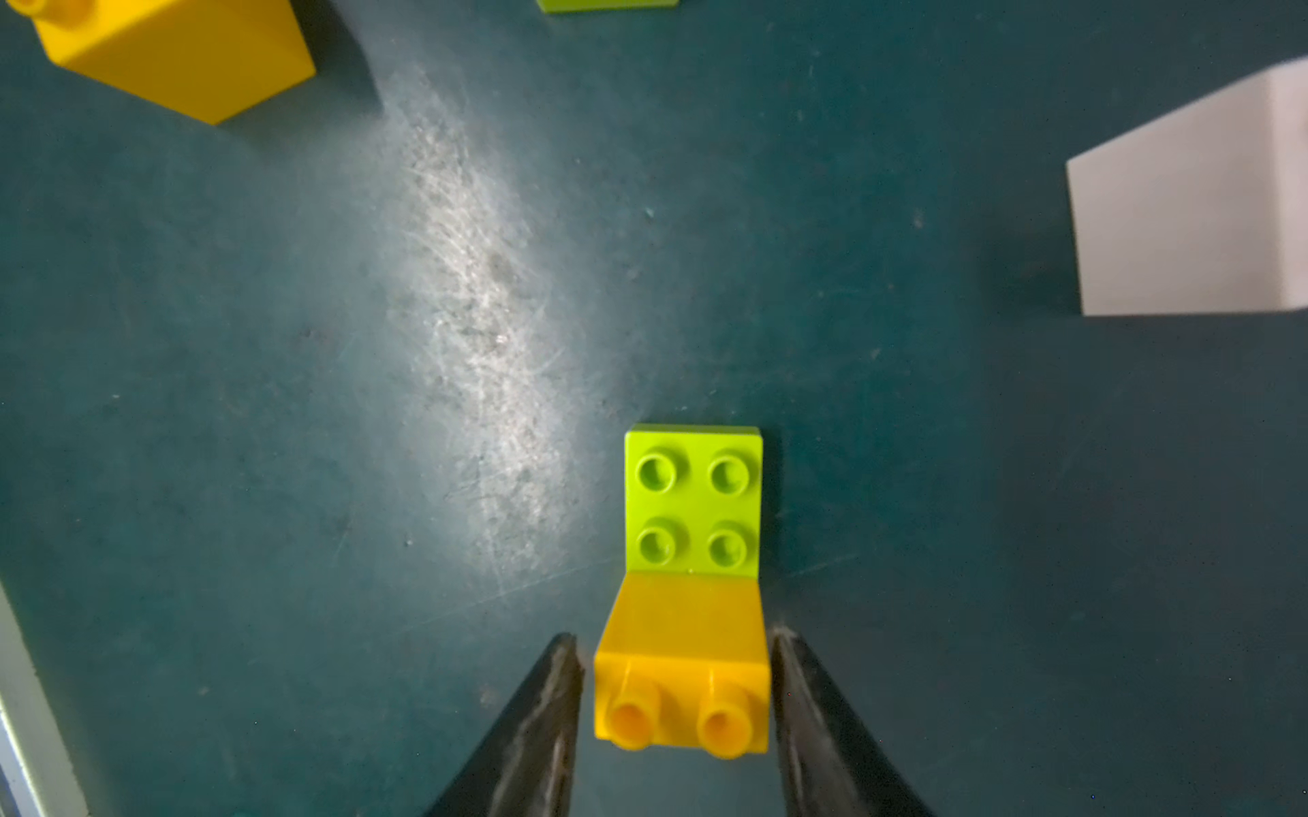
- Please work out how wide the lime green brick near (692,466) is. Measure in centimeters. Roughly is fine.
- 3cm.
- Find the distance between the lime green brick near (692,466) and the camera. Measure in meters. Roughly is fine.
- 0.11m.
